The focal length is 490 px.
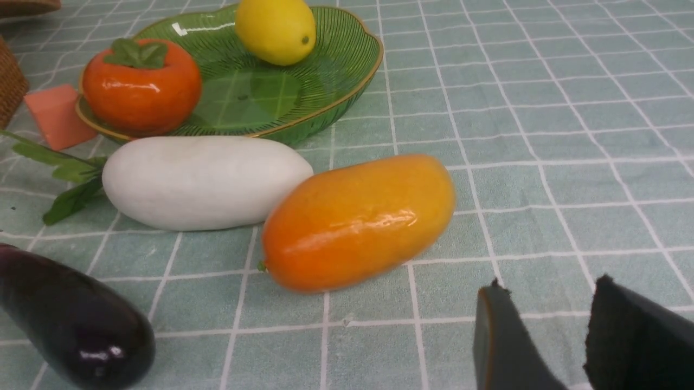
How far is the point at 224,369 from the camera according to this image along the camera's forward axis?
0.801 ft

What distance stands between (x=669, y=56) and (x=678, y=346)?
1.499 ft

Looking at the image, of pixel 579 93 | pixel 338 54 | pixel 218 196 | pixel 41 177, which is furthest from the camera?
pixel 338 54

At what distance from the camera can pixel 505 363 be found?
0.078m

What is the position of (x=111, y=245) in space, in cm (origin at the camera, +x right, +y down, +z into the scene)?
(-15.6, 2.7, 31.4)

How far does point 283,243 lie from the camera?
0.239 m

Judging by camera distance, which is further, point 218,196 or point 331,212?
point 218,196

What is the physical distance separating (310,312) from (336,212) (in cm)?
6.1

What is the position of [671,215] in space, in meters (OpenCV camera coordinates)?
(0.192, 0.007, 0.302)

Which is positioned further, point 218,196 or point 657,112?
point 657,112

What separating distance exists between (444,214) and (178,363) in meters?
0.156

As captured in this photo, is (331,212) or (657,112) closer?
(331,212)

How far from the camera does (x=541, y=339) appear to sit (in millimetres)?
246

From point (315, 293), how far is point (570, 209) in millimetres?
169

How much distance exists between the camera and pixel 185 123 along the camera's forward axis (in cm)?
40.6

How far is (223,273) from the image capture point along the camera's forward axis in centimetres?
29.0

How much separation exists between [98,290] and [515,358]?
21.6cm

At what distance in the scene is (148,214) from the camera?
0.295 metres

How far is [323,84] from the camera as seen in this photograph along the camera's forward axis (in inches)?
17.20

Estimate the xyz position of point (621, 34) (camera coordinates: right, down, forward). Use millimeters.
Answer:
(259, -167, 486)

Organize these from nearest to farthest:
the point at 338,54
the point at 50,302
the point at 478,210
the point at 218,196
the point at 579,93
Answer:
1. the point at 50,302
2. the point at 218,196
3. the point at 478,210
4. the point at 579,93
5. the point at 338,54

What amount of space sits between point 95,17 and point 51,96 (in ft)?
0.947

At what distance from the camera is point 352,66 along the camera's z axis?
43.0cm
